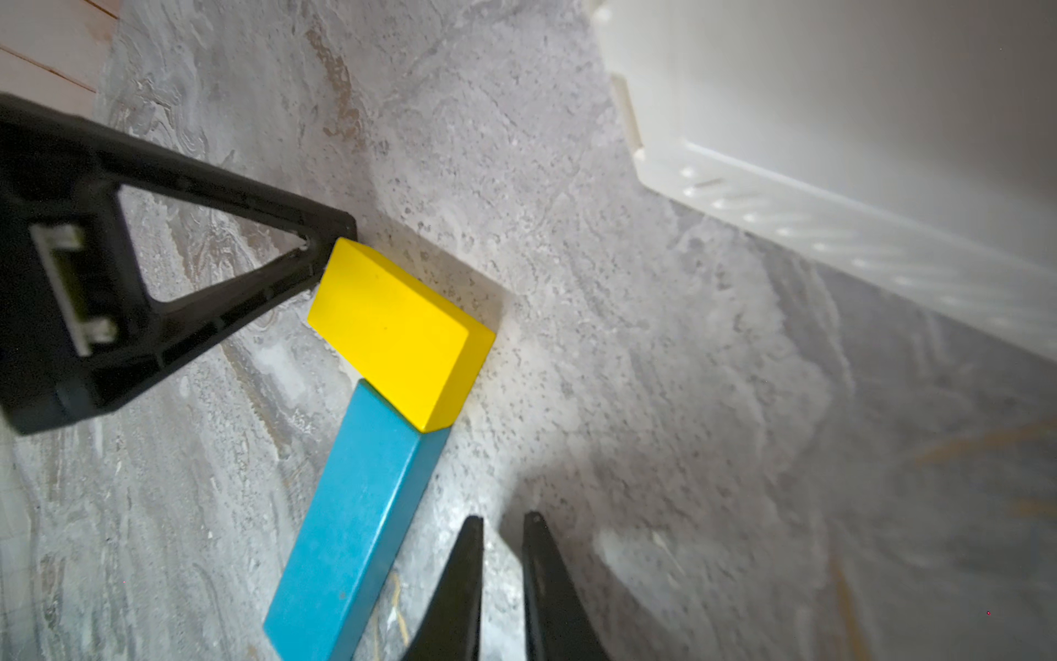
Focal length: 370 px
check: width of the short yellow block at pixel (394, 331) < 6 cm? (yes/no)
Yes.
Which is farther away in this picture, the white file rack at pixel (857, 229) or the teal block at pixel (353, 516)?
The teal block.
